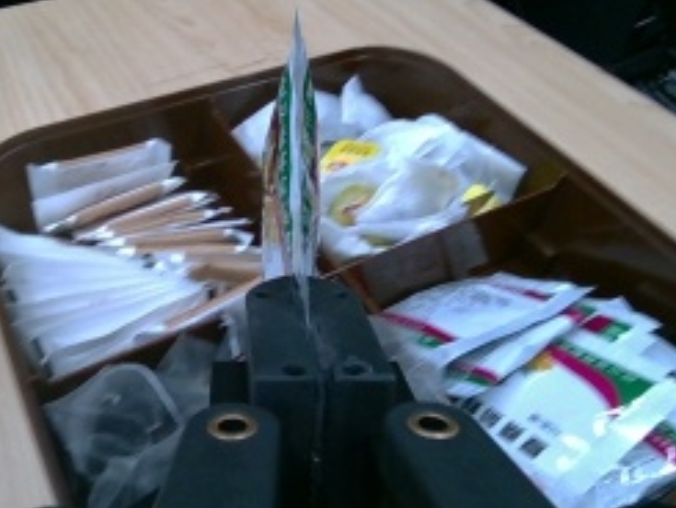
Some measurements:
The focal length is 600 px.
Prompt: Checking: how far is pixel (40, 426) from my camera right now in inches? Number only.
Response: 7

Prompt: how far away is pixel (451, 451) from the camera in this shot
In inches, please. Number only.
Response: 3

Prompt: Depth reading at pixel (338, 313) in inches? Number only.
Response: 4

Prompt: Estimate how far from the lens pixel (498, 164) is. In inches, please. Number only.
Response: 12

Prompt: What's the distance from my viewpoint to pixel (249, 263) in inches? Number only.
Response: 9

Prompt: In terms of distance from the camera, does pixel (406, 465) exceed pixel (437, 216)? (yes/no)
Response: no

